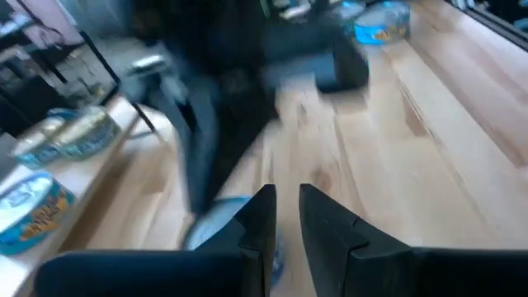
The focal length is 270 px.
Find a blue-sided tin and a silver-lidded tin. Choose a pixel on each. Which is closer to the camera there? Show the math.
Blue-sided tin: at (382, 28), depth ~ 40.8 cm
Silver-lidded tin: at (88, 134), depth ~ 35.9 cm
Compare the depths: 35.9 < 40.8
Closer: silver-lidded tin
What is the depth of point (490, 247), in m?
0.179
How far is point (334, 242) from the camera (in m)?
0.067
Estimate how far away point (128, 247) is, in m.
0.287
